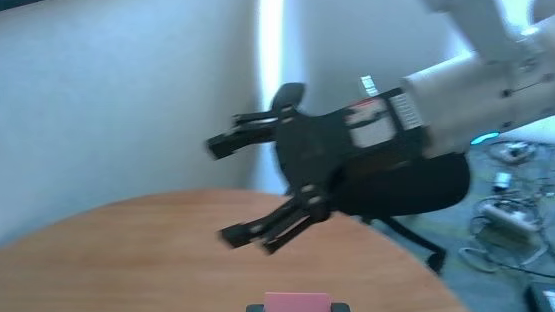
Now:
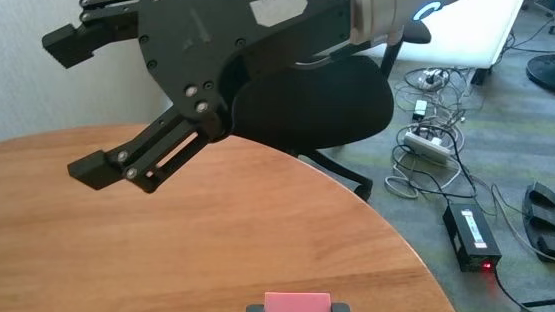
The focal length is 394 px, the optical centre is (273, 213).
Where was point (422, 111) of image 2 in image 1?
[504, 184]
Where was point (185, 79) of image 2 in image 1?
[304, 179]
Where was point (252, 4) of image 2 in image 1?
[352, 130]
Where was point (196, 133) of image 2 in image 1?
[307, 216]
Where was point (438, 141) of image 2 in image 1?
[521, 215]
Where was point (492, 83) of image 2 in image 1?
out of view
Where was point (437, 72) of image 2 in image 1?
[522, 145]
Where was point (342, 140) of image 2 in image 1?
[418, 210]
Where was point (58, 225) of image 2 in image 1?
[178, 267]
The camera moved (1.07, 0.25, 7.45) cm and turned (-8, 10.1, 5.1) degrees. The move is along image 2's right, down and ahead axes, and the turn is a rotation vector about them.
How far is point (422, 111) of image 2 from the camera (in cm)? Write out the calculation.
Match in image 1: (504, 184)
Lens distortion: small
With the camera's turn undone = (504, 184) rotated by (8, -10.1, -5.1) degrees = (417, 116)
Disparity in x = 417 - 422 = -5 px, too small to triangulate
Estimated depth: about 177.1 cm
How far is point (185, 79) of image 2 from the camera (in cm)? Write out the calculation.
Match in image 1: (304, 179)
Lens distortion: small
With the camera's turn undone = (304, 179) rotated by (8, -10.1, -5.1) degrees = (229, 123)
Disparity in x = 229 - 185 = 44 px
Pixels from centre = 229 - 273 = -44 px
Depth = (focal length * move right - pixels from centre * move ahead) / disparity = (394 * 1.07 - (-44) * 7.45) / 44 = (421.58 - (-327.8)) / 44 = 749.38 / 44 = 17.0 cm
